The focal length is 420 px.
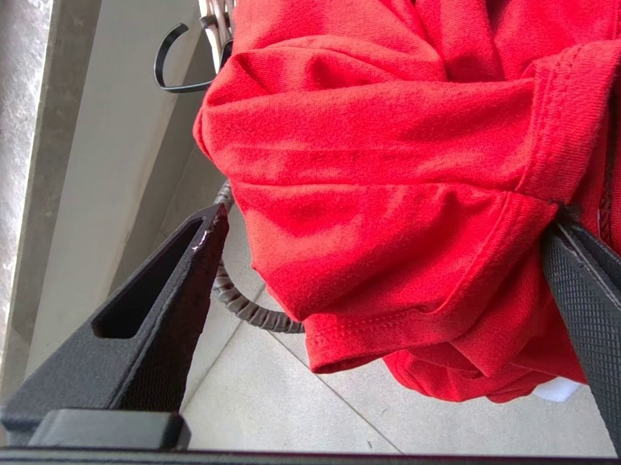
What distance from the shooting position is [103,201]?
680mm

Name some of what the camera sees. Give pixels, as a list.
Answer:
- bunched garment (385, 149)

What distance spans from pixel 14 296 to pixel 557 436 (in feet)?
2.760

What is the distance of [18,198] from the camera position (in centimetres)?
55.9

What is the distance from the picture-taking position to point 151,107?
2.005 feet

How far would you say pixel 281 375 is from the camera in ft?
2.791

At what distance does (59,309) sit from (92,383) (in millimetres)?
861

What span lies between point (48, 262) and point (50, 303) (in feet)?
0.420

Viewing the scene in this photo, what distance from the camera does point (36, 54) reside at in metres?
0.446

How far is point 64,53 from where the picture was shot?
1.471 ft

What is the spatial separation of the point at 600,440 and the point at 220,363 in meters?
0.718

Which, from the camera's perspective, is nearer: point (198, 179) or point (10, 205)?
point (10, 205)

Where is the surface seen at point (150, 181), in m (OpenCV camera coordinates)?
(-0.269, -0.087, 0.739)

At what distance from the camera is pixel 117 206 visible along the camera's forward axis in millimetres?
717

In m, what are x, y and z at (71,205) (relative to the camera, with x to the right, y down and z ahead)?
(-0.336, -0.039, 0.625)

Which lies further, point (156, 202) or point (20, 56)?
point (156, 202)

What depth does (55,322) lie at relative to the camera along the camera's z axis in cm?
83.2

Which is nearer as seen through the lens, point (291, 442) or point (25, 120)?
point (25, 120)
